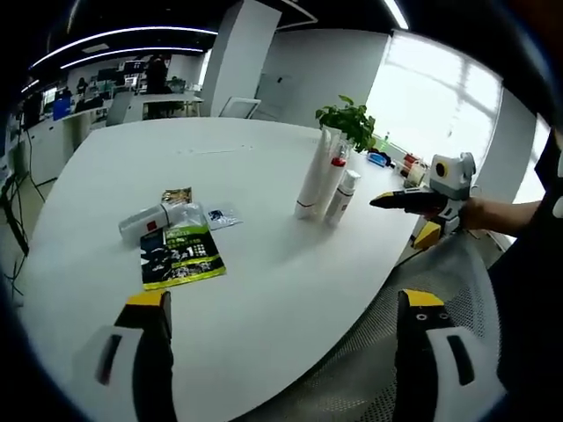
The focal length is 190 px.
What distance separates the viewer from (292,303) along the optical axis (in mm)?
222

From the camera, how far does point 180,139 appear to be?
1.910 ft

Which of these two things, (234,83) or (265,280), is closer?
(265,280)

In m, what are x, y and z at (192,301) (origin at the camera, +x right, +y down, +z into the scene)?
(-0.111, 0.109, 0.182)

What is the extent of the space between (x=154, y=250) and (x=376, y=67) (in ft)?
9.875

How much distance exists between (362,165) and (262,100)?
3192mm

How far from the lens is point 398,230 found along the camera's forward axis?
465 mm

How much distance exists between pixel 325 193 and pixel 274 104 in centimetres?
341.6

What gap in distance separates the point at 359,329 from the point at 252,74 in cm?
329.3

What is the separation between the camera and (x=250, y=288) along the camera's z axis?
0.224 meters

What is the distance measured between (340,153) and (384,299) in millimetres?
286

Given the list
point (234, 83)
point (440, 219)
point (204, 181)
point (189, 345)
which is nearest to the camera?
point (189, 345)

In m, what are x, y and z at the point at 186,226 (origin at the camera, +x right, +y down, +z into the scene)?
(-0.161, 0.025, 0.270)

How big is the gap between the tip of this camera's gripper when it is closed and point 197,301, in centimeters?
13.3

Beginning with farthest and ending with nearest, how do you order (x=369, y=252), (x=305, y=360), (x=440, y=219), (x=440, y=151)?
1. (x=440, y=151)
2. (x=369, y=252)
3. (x=440, y=219)
4. (x=305, y=360)

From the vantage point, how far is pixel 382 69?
179.2cm

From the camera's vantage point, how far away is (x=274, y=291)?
230 millimetres

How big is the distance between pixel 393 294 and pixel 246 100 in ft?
4.640

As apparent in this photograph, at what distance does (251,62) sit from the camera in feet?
7.304

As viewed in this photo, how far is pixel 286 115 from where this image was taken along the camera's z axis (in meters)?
3.043

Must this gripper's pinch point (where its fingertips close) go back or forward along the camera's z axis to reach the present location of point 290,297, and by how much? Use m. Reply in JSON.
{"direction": "forward", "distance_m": 0.105}

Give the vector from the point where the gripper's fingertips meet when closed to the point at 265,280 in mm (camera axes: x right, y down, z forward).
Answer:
(-25, 44, 117)

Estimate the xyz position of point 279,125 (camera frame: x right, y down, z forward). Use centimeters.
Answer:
(-4.6, -62.8, 126.7)

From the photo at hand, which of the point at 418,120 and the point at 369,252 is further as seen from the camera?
the point at 418,120

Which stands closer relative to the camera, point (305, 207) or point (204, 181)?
point (305, 207)

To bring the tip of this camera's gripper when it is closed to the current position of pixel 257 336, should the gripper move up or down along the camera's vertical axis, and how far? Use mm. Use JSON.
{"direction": "down", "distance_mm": 91}

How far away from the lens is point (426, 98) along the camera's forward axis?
1.533 metres
